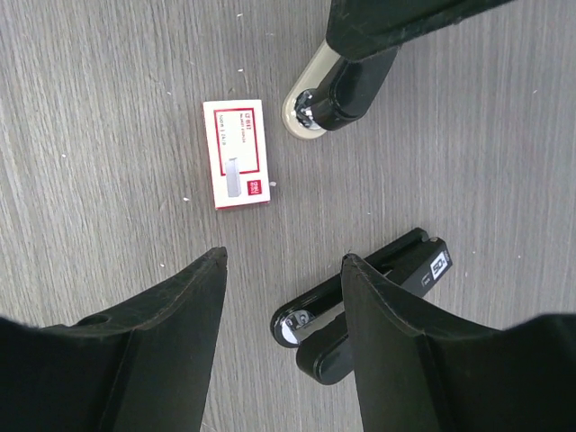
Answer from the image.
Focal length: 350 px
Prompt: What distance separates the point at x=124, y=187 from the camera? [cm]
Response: Maybe 23.0 cm.

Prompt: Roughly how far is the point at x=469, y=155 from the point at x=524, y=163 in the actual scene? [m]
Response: I'd say 0.064 m.

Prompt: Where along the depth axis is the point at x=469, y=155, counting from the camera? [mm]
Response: I'd say 303 mm.

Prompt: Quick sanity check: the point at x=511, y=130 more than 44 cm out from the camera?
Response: No.

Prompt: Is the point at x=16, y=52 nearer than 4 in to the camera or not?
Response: No.

